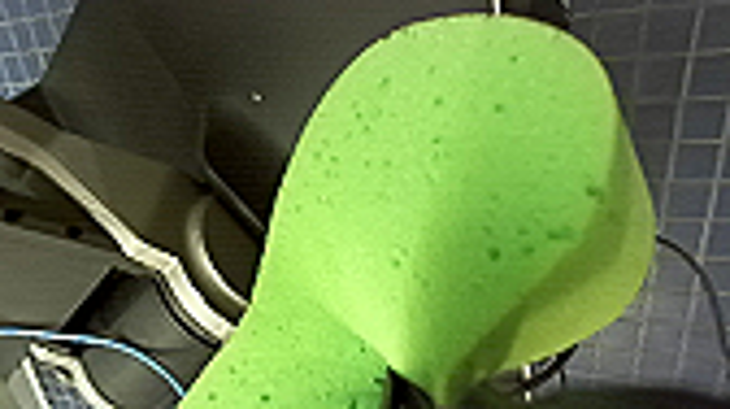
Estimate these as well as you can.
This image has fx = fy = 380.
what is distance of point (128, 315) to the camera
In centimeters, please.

26.1 centimeters

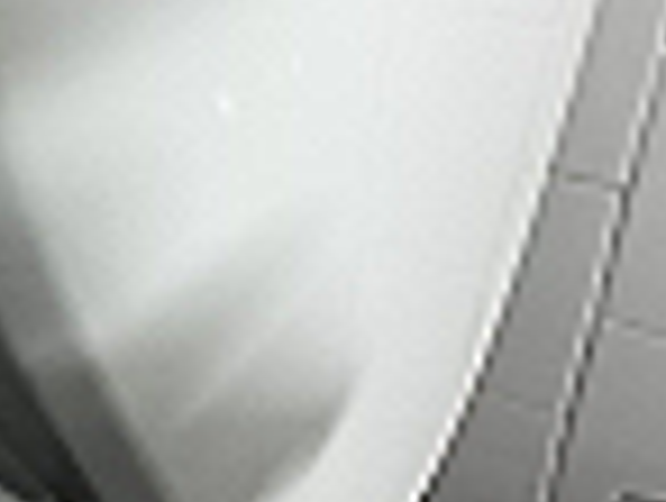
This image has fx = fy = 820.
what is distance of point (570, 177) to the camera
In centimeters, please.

45.9 centimeters

